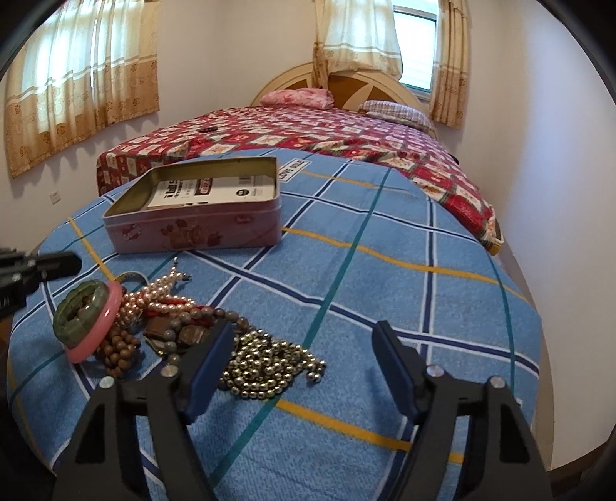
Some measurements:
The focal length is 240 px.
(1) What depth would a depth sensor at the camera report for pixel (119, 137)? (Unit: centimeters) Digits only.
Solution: 137.8
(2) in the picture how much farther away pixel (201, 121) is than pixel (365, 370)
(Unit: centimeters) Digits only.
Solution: 95.5
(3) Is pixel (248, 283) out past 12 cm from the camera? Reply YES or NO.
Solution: YES
